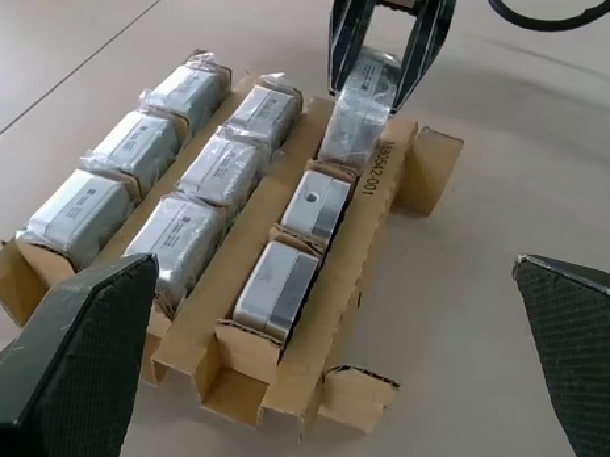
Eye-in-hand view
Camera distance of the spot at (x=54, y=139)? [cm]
28.8 cm or so.

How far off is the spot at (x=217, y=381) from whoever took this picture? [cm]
Somewhere near 20.9 cm.

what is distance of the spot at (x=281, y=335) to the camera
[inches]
Its depth is about 7.4 in.

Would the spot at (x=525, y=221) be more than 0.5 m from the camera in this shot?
no

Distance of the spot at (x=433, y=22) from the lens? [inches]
The camera is 9.8 in from the spot at (x=433, y=22).

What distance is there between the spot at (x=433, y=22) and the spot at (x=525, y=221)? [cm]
Around 12.1 cm.

